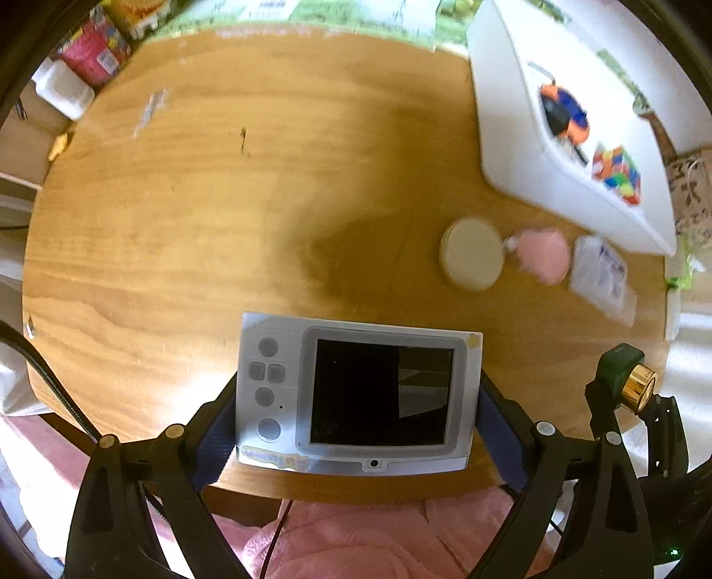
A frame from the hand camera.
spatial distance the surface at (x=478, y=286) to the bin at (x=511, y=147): 0.14 m
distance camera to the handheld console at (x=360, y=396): 0.09 m
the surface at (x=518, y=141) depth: 0.19 m
